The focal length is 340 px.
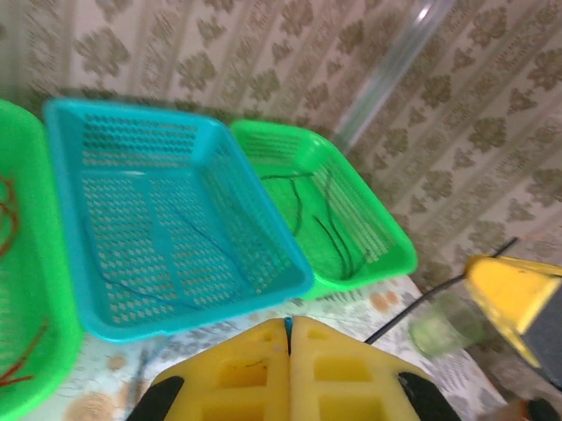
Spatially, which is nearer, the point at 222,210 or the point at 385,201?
the point at 222,210

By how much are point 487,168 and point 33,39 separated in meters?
0.744

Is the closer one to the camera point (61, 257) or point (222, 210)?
point (61, 257)

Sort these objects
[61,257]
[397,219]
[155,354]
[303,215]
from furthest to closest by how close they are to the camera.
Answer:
[397,219] > [303,215] > [155,354] > [61,257]

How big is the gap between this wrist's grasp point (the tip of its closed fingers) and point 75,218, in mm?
323

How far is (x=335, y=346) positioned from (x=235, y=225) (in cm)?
46.8

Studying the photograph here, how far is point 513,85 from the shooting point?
601 mm

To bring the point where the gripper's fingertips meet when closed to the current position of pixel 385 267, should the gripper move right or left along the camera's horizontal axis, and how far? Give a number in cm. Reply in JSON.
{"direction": "right", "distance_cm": 18.4}

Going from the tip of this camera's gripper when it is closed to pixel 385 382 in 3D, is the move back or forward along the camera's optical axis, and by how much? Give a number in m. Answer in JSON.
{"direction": "back", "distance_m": 0.033}

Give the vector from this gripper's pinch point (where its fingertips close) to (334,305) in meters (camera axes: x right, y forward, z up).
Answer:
(0.081, 0.469, -0.122)

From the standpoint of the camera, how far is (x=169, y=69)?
537 mm

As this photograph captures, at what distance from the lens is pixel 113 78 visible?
0.505m

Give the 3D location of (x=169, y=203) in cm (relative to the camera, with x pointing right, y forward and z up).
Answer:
(-18.3, 54.9, 1.3)

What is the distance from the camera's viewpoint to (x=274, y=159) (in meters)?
0.747

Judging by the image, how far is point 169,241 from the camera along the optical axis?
0.498 meters

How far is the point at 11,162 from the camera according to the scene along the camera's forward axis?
1.419 ft

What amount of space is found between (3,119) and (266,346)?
0.491 meters

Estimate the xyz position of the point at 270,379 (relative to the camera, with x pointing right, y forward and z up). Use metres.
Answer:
(-0.003, 0.064, -0.032)

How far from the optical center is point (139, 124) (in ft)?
1.704

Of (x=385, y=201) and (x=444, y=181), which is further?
(x=385, y=201)

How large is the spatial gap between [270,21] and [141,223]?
0.383 m

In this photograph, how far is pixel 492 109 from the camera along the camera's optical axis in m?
0.629

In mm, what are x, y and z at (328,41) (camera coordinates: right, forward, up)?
(85, 647, 323)

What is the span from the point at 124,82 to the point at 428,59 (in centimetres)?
59.5

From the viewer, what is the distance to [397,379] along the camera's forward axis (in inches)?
2.44

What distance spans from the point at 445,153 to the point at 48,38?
0.695m

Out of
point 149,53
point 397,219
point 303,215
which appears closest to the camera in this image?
point 149,53
